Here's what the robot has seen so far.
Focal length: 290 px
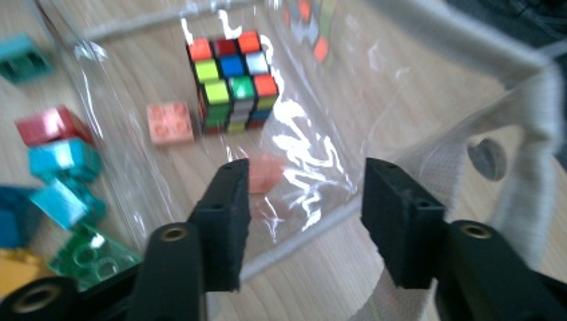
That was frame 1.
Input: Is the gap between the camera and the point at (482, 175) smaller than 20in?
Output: yes
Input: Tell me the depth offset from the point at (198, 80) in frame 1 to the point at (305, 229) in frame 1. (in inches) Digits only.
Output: 1.5
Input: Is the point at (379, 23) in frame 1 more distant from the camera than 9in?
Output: yes
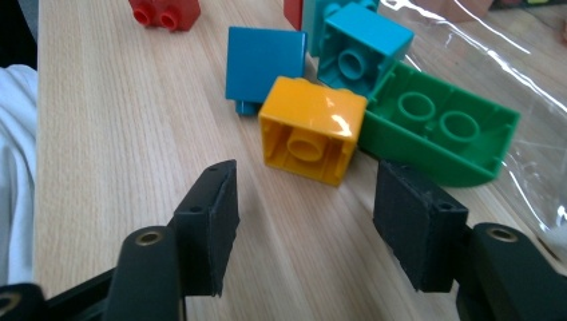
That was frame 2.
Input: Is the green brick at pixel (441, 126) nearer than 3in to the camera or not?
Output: no
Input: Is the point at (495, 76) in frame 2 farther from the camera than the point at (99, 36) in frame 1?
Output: no
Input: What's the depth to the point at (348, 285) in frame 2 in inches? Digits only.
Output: 3.8
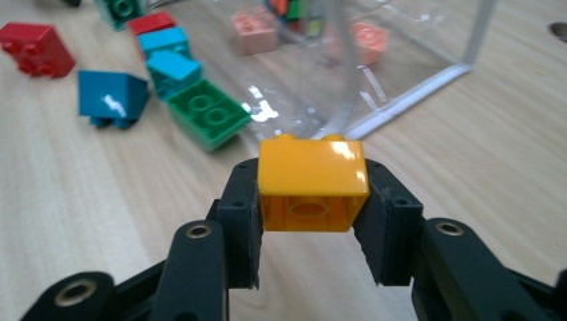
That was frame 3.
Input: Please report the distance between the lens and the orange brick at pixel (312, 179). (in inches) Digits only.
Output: 3.1
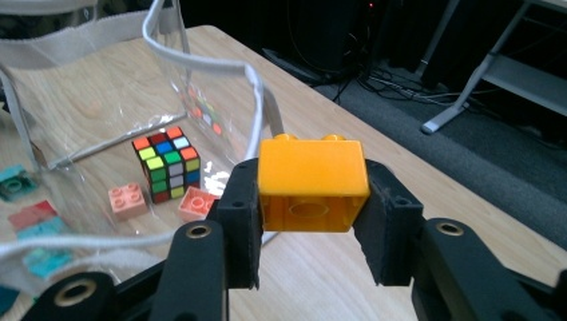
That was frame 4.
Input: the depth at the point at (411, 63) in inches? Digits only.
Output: 81.3
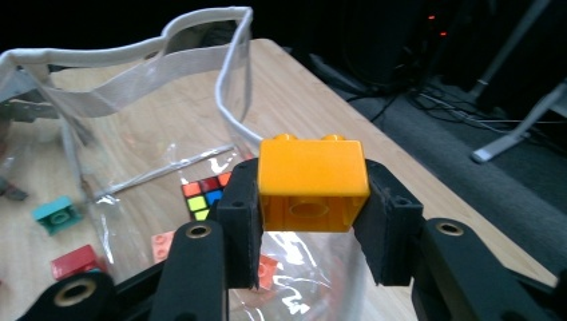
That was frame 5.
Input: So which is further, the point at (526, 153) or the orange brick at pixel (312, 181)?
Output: point at (526, 153)
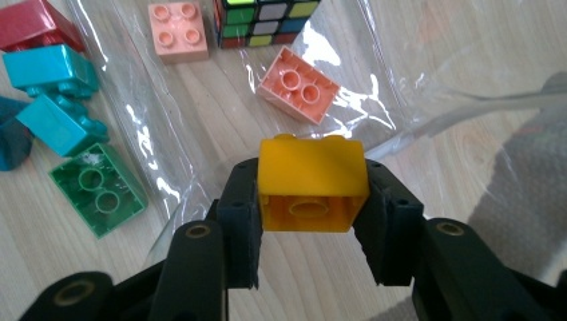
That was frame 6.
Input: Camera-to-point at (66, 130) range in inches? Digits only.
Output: 6.3
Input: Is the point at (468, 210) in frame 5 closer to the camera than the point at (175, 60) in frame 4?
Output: no
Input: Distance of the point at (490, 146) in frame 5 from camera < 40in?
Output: no
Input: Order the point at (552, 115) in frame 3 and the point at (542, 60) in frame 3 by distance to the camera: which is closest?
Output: point at (552, 115) in frame 3
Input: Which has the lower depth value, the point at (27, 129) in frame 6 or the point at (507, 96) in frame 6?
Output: point at (27, 129) in frame 6
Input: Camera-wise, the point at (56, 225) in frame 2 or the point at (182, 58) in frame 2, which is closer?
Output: point at (56, 225) in frame 2
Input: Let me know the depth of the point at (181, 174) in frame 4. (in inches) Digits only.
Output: 12.6
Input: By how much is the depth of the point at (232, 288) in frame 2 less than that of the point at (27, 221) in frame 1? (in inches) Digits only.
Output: 3.8
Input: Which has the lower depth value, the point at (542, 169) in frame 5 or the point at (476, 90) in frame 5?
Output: point at (542, 169) in frame 5
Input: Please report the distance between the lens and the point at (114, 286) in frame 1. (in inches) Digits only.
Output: 2.4
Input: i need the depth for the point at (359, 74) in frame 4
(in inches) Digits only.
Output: 72.7
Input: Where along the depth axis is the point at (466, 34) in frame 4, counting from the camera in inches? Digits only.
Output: 66.4
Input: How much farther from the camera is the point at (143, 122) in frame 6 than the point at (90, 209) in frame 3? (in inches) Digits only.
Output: 1.4
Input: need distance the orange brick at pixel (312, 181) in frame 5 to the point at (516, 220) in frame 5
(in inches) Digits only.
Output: 61.6
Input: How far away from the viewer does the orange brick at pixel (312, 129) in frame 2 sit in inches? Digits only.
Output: 3.5
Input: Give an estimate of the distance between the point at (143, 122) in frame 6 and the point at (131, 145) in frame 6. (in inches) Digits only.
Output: 0.7
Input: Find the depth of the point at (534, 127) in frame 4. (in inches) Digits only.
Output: 68.9
